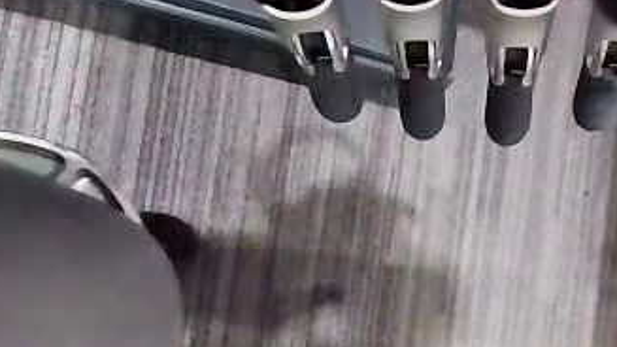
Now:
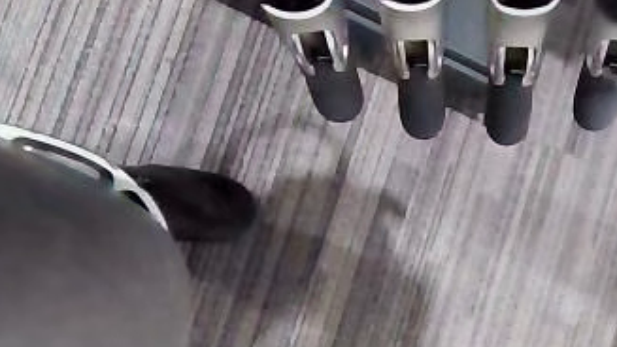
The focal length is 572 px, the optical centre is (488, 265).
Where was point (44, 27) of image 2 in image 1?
out of view
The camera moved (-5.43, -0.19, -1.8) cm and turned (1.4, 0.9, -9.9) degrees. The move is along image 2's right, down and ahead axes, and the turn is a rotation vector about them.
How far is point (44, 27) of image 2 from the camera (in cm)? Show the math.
In image 1: out of view, so can't triangulate
Depth ≈ 50.2 cm
